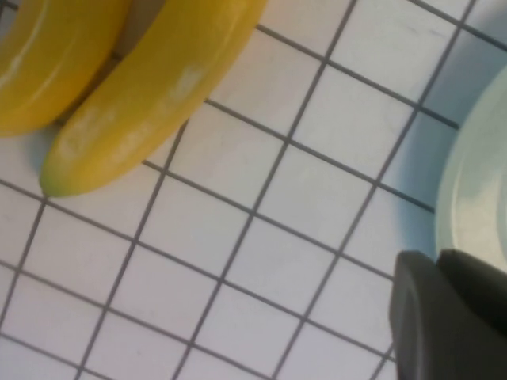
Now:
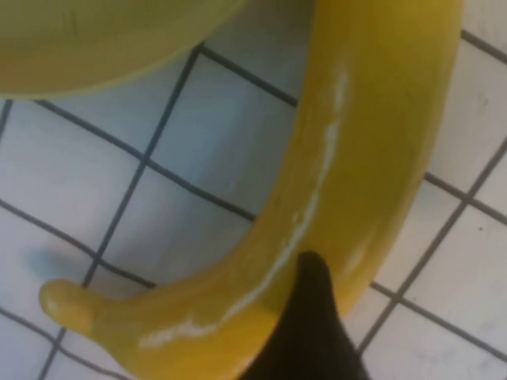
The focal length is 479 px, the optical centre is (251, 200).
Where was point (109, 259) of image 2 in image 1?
out of view
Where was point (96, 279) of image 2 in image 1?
out of view
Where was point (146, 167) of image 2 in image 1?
out of view
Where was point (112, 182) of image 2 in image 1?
out of view
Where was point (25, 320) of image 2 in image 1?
out of view
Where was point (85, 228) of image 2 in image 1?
out of view
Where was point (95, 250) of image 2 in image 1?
out of view
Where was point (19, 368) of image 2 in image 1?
out of view
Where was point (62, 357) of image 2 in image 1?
out of view
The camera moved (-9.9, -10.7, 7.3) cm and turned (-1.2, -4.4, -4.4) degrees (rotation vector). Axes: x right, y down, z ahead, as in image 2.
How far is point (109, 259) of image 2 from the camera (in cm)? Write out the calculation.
Match in image 1: out of view, so can't triangulate
Depth ≈ 19.8 cm
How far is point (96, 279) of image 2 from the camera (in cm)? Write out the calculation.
Match in image 1: out of view, so can't triangulate
Depth ≈ 20.1 cm
